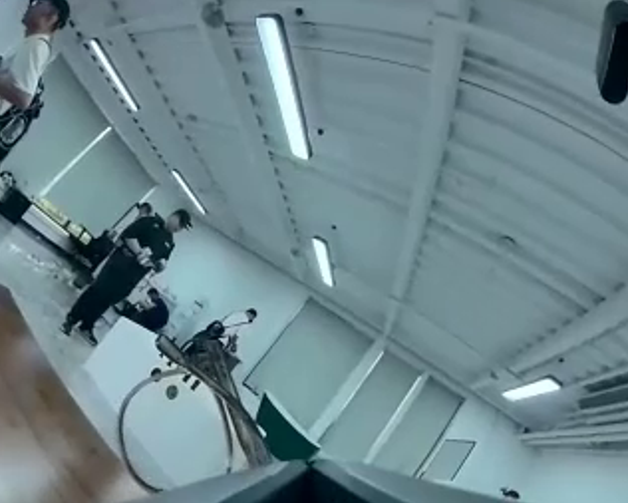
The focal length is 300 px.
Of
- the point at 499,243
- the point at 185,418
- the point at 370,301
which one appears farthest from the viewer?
the point at 370,301

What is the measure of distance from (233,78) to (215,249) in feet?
10.704

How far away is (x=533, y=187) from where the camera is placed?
1826 mm

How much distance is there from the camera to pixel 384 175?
2735mm

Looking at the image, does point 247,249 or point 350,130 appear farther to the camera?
point 247,249

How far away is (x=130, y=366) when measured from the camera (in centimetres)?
199.9

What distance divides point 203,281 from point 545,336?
4.974 metres

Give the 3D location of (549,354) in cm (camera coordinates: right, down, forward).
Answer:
(238.1, 94.0, 246.1)

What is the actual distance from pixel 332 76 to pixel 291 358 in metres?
3.919

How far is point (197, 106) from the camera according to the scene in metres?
3.615

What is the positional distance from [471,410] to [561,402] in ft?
4.680

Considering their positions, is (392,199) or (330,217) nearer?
(392,199)

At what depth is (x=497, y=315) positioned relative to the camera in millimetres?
2975

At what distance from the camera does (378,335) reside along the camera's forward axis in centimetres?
468.1

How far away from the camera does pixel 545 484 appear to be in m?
2.850

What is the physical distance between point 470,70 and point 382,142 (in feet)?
3.124

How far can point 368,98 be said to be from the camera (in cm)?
219.2

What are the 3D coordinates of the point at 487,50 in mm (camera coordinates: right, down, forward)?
(939, -1126, 1417)

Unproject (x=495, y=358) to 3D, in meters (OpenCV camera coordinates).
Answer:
(2.500, 1.378, 3.568)

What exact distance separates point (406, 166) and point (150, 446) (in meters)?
2.987

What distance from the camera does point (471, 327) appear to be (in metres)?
3.463

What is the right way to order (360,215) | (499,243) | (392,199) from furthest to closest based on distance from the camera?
(360,215), (392,199), (499,243)

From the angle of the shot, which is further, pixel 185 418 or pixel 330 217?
pixel 330 217
